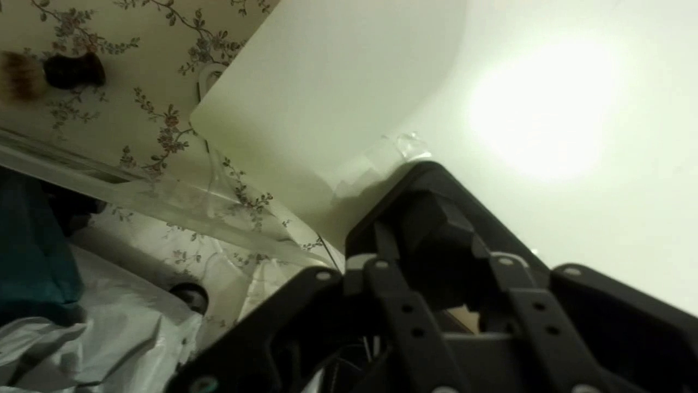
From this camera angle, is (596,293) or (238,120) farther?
(238,120)

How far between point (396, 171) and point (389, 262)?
0.220 ft

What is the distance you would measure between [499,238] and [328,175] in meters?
0.082

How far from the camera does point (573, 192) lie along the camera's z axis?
190mm

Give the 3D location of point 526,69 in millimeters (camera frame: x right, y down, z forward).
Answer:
(75, -56, 171)

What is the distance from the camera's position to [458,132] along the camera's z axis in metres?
0.181

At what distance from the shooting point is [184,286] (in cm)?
49.3

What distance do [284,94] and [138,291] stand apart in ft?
1.190

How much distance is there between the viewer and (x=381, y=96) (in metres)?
0.178

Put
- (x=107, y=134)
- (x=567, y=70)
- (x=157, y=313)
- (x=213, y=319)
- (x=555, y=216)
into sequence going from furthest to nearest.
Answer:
(x=213, y=319), (x=107, y=134), (x=157, y=313), (x=555, y=216), (x=567, y=70)

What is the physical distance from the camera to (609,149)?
0.598ft

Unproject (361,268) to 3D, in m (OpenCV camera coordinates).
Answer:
(0.003, 0.022, 0.128)

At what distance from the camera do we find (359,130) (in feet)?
0.601

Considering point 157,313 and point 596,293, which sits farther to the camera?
point 157,313

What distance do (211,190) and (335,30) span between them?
1.297ft

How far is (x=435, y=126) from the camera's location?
0.181 metres

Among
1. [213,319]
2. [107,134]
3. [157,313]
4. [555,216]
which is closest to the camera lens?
[555,216]

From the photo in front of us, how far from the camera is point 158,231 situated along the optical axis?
1.667 ft

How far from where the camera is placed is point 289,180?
19.5cm

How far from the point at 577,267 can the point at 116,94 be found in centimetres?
51.6

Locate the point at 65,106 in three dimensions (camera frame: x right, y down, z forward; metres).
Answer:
(-0.334, -0.108, 0.466)

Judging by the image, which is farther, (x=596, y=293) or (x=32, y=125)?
(x=32, y=125)

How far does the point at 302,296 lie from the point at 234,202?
440mm
